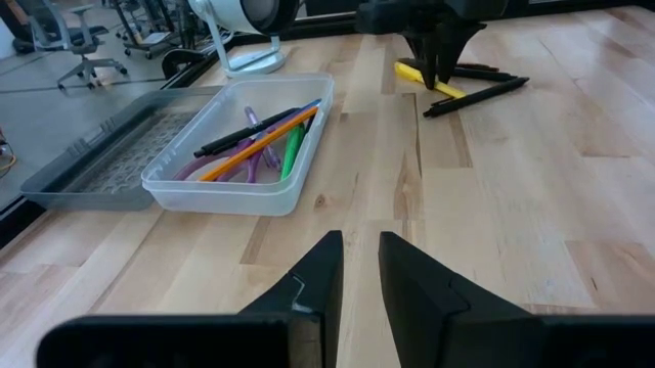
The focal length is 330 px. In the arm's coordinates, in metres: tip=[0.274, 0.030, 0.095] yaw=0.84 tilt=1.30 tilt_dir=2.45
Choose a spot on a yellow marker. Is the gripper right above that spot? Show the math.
Yellow marker: at (405, 72)
Spot straight below the gripper: below the image
Gap right in the image ≈ 0.080 m
Gap up in the image ≈ 0.369 m
Image right, in the arm's axes = (cos(yaw), sin(yaw)) = (cos(0.84), sin(0.84)) = (0.667, 0.745)
Image up, in the arm's axes = (-sin(yaw), cos(yaw)) = (-0.745, 0.667)
Move = gap right · image right + gap up · image up = 0.080 · (0.667, 0.745) + 0.369 · (-0.745, 0.667) = (-0.222, 0.306) m
New position = tip + move = (0.274, 0.030) + (-0.222, 0.306) = (0.052, 0.336) m
Distance to move = √((-0.222)² + 0.306²) = 0.378 m
Lined up (within 0.02 m)? 0.378 ≥ 0.02, so no
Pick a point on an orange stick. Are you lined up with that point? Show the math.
Orange stick: at (232, 162)
Spot straight below the gripper: below the image
Gap right in the image ≈ -0.105 m
Gap up in the image ≈ 0.171 m
Image right, in the arm's axes = (cos(yaw), sin(yaw)) = (cos(0.84), sin(0.84)) = (0.667, 0.745)
Image up, in the arm's axes = (-sin(yaw), cos(yaw)) = (-0.745, 0.667)
Move = gap right · image right + gap up · image up = -0.105 · (0.667, 0.745) + 0.171 · (-0.745, 0.667) = (-0.197, 0.036) m
New position = tip + move = (0.274, 0.030) + (-0.197, 0.036) = (0.077, 0.066) m
Distance to move = √((-0.197)² + 0.036²) = 0.200 m
Lined up (within 0.02 m)? 0.200 ≥ 0.02, so no
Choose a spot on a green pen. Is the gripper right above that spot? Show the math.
Green pen: at (294, 134)
Spot straight below the gripper: below the image
Gap right in the image ≈ -0.056 m
Gap up in the image ≈ 0.226 m
Image right, in the arm's axes = (cos(yaw), sin(yaw)) = (cos(0.84), sin(0.84)) = (0.667, 0.745)
Image up, in the arm's axes = (-sin(yaw), cos(yaw)) = (-0.745, 0.667)
Move = gap right · image right + gap up · image up = -0.056 · (0.667, 0.745) + 0.226 · (-0.745, 0.667) = (-0.206, 0.109) m
New position = tip + move = (0.274, 0.030) + (-0.206, 0.109) = (0.068, 0.139) m
Distance to move = √((-0.206)² + 0.109²) = 0.233 m
Lined up (within 0.02 m)? 0.233 ≥ 0.02, so no
